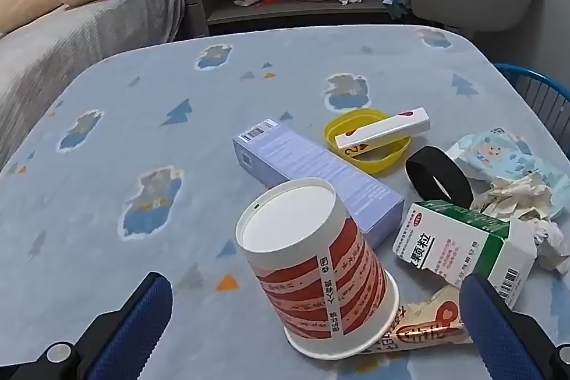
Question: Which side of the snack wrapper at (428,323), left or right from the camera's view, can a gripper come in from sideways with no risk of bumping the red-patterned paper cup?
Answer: Right.

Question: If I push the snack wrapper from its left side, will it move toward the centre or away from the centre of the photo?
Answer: Away from the centre.

